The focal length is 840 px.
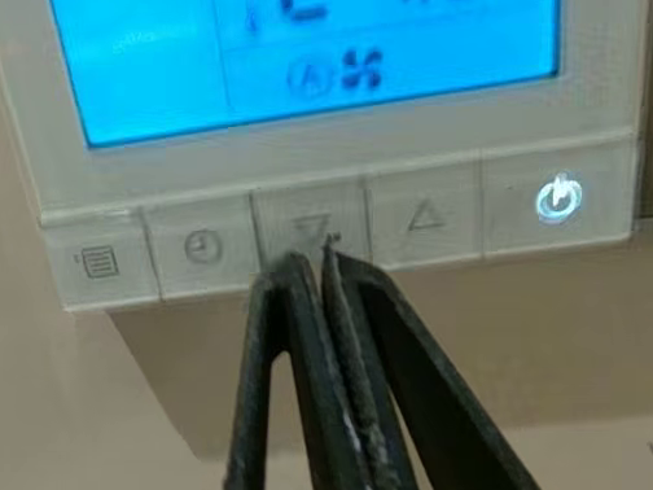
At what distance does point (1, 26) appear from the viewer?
10.3 centimetres

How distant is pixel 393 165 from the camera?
115 mm

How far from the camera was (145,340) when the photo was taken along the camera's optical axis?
139mm

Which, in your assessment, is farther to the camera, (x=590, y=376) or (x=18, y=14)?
(x=590, y=376)

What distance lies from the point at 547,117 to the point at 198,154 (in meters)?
0.04

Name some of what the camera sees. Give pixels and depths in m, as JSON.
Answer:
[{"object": "buttons", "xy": [207, 245], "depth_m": 0.116}, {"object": "lit power key", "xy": [557, 198], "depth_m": 0.118}, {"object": "down-arrow key", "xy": [310, 228], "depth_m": 0.116}]

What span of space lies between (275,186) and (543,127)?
0.04 m

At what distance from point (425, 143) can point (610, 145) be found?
0.93 inches

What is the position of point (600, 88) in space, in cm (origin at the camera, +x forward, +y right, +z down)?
(11.3, 3.4, -1.9)

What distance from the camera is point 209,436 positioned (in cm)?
14.7

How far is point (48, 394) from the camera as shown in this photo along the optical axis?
0.464 ft

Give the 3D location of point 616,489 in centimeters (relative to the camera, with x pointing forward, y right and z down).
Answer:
(15.9, 5.2, 4.5)

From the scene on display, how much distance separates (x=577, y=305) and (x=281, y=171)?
0.06 m

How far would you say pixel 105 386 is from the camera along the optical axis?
142 mm

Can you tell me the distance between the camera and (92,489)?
0.15 meters

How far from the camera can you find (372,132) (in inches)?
4.46
